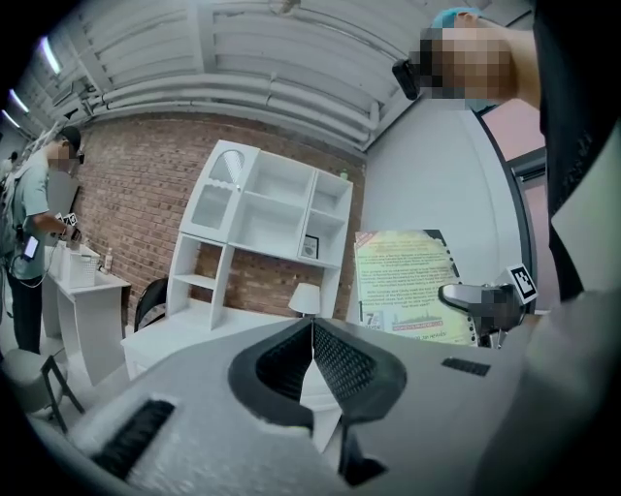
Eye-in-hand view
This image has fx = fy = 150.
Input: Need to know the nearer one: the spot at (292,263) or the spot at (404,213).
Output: The spot at (404,213)
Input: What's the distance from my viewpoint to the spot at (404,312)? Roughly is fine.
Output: 169 mm
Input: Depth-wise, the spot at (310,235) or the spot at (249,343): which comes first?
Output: The spot at (249,343)
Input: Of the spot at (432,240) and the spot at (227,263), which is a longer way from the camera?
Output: The spot at (227,263)
